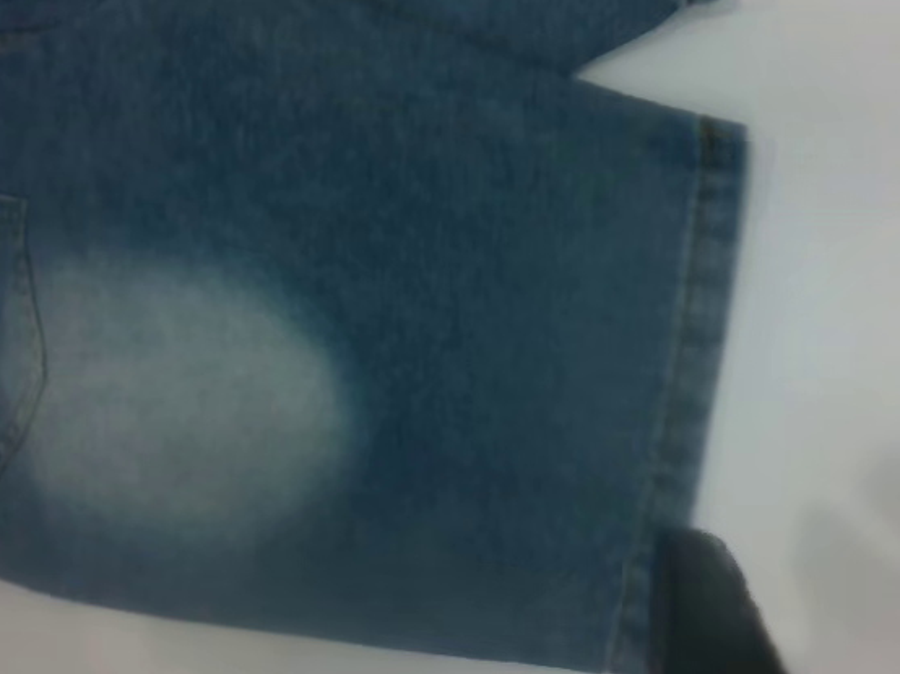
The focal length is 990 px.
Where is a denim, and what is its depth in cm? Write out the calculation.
Location: (338, 299)
Endpoints: (275, 629), (363, 4)
Apparent size = sqrt((363 - 275)^2 + (629 - 4)^2) = 631 px
True size ≈ 23.0 cm
Depth = focal length * true size / apparent size = 990 * 23.0 / 631 = 36.1 cm
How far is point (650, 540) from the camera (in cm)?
31.7
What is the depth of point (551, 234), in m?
0.34
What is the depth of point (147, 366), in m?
0.37
